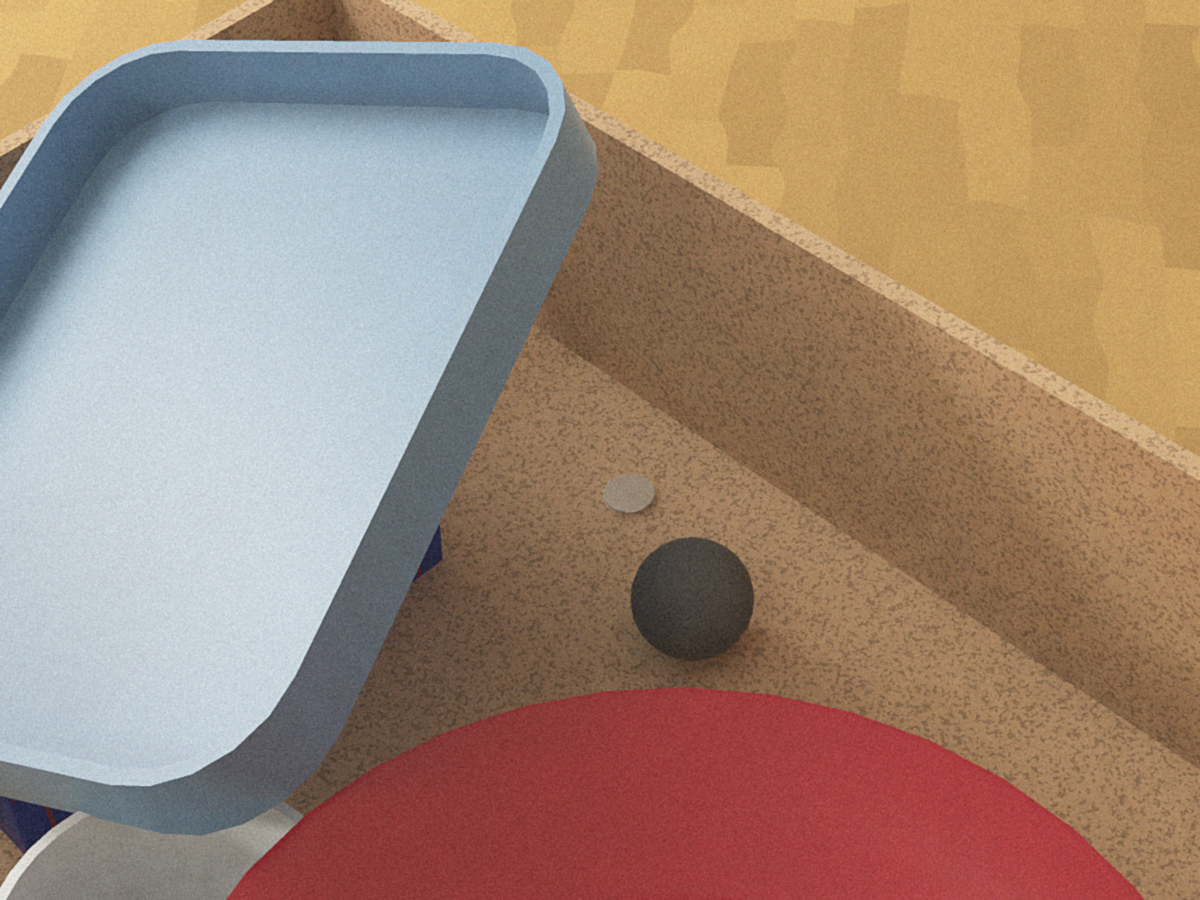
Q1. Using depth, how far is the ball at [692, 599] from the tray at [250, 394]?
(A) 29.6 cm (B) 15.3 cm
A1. B

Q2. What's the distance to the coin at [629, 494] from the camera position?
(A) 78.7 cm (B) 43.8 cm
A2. A

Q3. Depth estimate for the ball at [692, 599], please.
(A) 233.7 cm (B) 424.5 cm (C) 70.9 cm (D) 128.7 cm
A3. C

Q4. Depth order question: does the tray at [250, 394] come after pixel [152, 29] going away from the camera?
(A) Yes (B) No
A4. B

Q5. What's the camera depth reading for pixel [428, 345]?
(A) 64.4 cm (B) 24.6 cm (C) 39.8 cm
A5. A

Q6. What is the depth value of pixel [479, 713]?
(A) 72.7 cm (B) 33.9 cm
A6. A

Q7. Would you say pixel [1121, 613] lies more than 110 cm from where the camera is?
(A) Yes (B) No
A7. B

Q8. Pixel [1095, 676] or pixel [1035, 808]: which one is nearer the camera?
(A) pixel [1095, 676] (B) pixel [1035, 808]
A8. B

